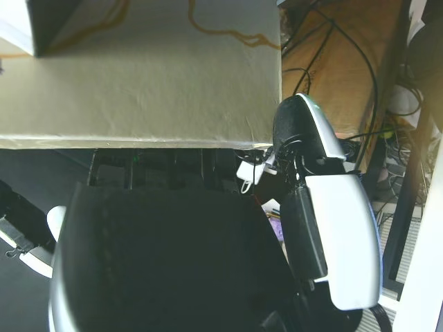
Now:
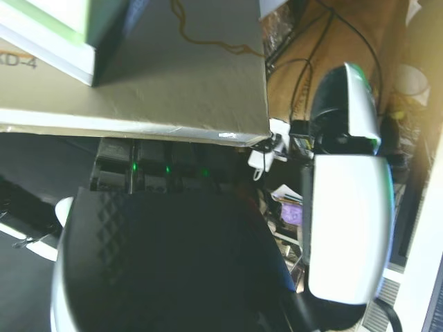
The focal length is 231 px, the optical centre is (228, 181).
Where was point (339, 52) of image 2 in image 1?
[338, 65]
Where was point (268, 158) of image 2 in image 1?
[258, 170]
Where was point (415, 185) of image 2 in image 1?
[407, 206]
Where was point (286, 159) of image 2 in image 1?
[276, 172]
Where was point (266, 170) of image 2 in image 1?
[255, 183]
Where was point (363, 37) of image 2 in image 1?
[363, 51]
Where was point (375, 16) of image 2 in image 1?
[375, 32]
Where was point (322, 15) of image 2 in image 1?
[322, 27]
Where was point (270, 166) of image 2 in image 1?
[260, 178]
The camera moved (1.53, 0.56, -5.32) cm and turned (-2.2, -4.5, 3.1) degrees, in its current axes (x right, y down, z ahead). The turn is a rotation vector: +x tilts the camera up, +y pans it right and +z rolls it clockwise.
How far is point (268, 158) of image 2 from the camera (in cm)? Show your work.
In image 1: (258, 170)
Lens distortion: small
Without the rotation = (258, 170) rotated by (2.2, 4.5, -3.1) degrees = (276, 159)
Disparity in x = 276 - 268 = 8 px, too small to triangulate
Depth by eye ~ 86.1 cm
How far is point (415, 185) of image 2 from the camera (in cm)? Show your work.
In image 1: (407, 206)
Lens distortion: too large to triangulate
Depth by eye ~ 68.0 cm
